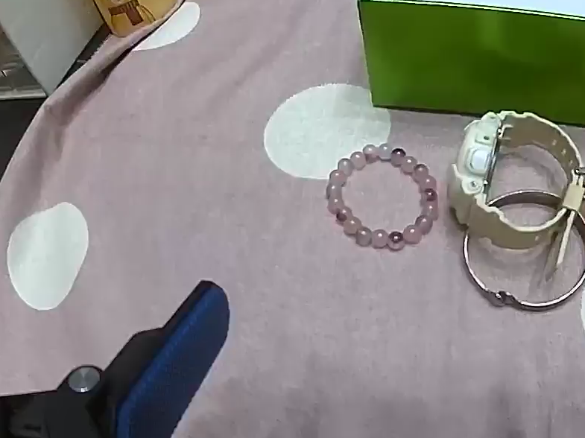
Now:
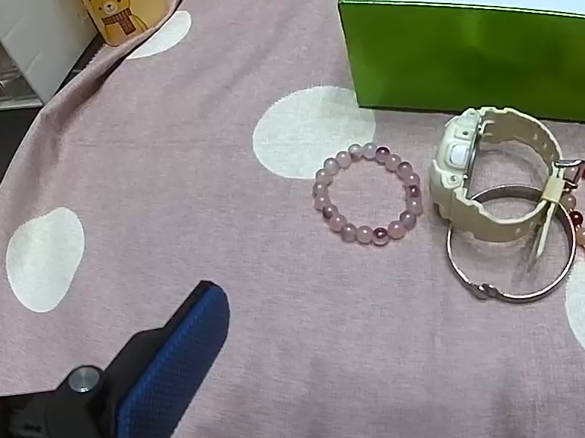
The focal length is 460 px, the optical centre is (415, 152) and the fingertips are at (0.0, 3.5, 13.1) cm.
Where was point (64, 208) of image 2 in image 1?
[67, 203]
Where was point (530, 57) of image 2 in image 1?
[549, 61]
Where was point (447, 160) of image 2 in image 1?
[467, 165]
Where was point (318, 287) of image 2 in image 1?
[331, 292]
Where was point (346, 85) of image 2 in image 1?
[361, 83]
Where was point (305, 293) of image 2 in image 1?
[318, 298]
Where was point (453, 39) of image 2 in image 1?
[472, 40]
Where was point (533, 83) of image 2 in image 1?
[550, 87]
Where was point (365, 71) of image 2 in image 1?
[381, 70]
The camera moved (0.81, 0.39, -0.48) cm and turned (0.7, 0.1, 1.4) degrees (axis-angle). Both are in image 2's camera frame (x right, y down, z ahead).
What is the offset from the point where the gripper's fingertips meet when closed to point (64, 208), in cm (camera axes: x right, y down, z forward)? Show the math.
Same point in image 1: (67, 203)
Lens distortion: too large to triangulate
Depth ≈ 22.5 cm
Right of the camera ≈ -22.1 cm
Down from the camera ≈ 3.5 cm
From the fingertips = (right, down, depth) − fingertips = (-22.1, 3.5, 22.5) − (0.0, 3.5, 13.1) = (-22.1, 0.0, 9.4) cm
If I closed now, would that point be between the fingertips? no
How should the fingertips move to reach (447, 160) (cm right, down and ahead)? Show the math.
Same point in image 1: (467, 165)
Lens distortion: small
Without the rotation = (467, 165) rotated by (-0.7, -0.1, -1.4) degrees = (467, 169)
Parallax in x = 467 − 447 = 20 px
Pixels from centre = 467 − 415 = 52 px
Depth = (focal length × move right − pixels from centre × move ahead) / parallax = (460 × 0.81 − 52 × (-0.48)) / 20 = (372.6 − (-24.96)) / 20 = 397.56 / 20 = 19.9 cm
Right of the camera = (x − centre x) × depth / focal length = (447 − 415) × 19.9 / 460 = 1.4 cm
Down from the camera = (y − centre y) × depth / focal length = (160 − 152) × 19.9 / 460 = 0.3 cm
From the fingertips = (right, down, depth) − fingertips = (1.4, 0.3, 19.9) − (0.0, 3.5, 13.1) = (1.4, -3.2, 6.8) cm
If I closed now, would that point be between the fingertips? no
